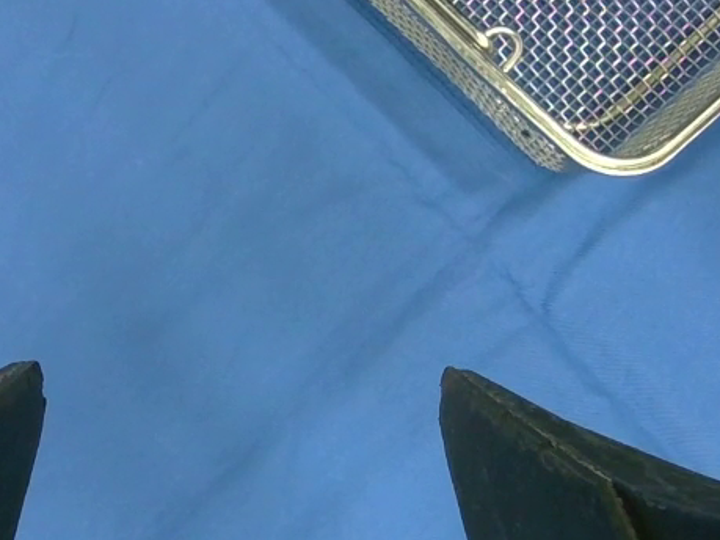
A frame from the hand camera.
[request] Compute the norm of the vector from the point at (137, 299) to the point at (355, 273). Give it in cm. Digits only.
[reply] 11.1
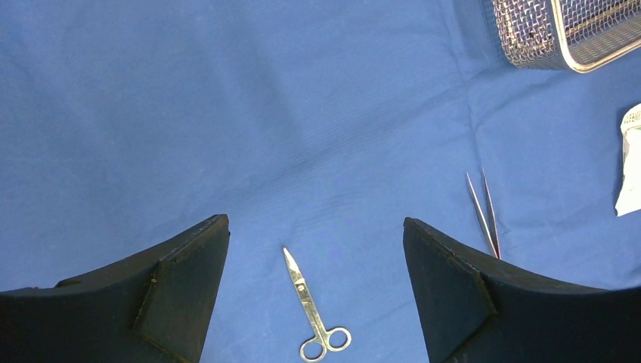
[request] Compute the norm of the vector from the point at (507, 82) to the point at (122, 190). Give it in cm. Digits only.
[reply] 35.8
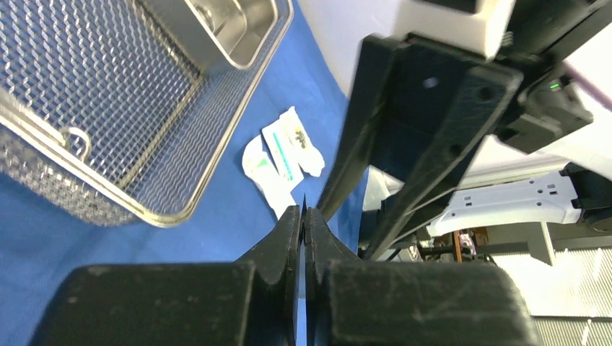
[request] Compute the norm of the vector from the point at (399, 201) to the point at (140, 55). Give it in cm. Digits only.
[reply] 23.7
